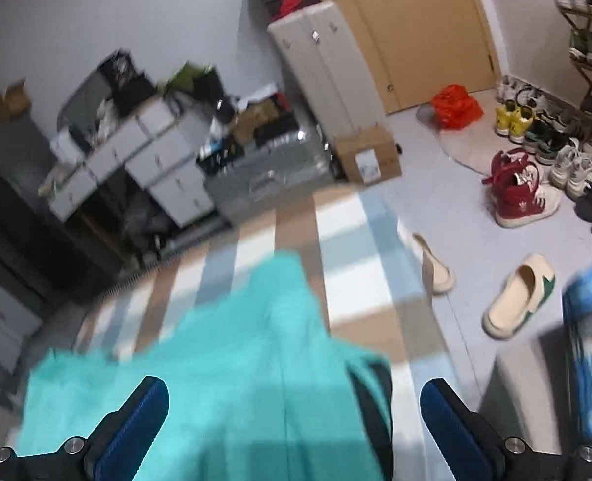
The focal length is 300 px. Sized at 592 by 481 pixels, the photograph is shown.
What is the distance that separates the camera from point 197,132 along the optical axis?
49.56 inches

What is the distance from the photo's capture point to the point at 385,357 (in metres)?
0.213

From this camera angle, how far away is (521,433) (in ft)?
0.361

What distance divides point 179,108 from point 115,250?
3.122ft

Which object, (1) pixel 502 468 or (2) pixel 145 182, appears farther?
(2) pixel 145 182

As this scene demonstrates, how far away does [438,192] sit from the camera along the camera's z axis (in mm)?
947

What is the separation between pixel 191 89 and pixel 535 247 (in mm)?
1387

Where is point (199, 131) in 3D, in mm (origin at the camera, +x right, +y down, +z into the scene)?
(-436, -514, 1273)

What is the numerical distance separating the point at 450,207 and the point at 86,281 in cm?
200.6

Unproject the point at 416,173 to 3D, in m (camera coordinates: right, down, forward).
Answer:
(0.456, -0.269, 1.070)

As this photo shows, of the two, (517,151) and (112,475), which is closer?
(112,475)

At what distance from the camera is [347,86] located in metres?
1.018

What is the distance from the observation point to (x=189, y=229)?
61.00 inches

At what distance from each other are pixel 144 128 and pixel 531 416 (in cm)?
142.9

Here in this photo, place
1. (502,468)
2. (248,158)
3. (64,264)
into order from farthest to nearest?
(64,264) > (248,158) > (502,468)

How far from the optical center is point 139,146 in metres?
1.175

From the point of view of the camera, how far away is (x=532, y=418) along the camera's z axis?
110mm

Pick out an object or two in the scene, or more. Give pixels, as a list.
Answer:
- red shoe (517,188)
